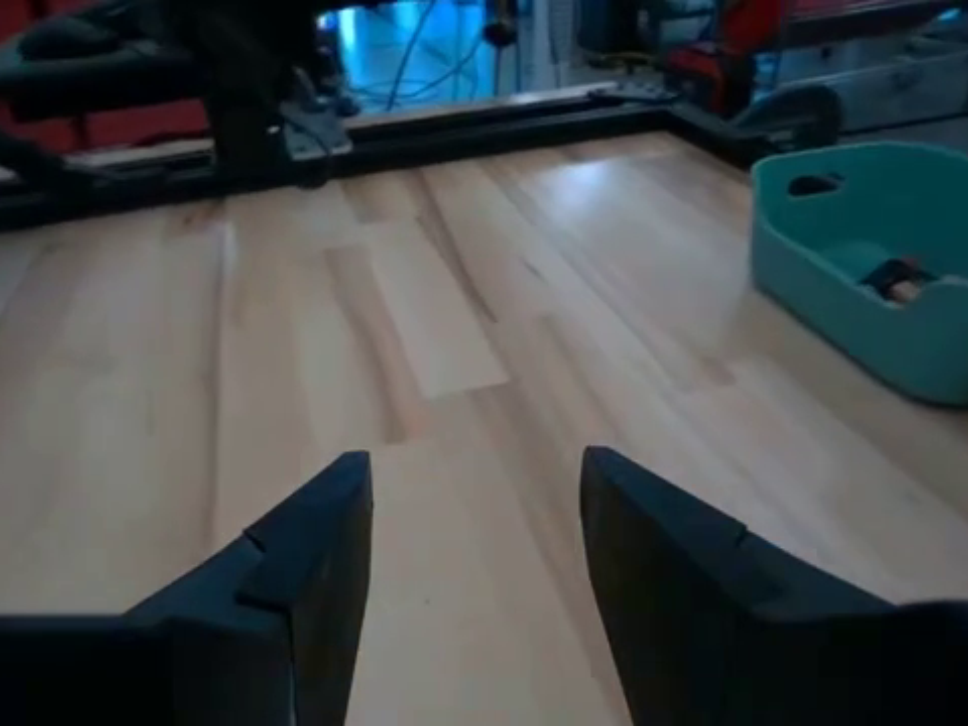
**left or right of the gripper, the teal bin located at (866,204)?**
Should be right.

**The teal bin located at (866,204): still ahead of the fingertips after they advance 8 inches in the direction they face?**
Yes

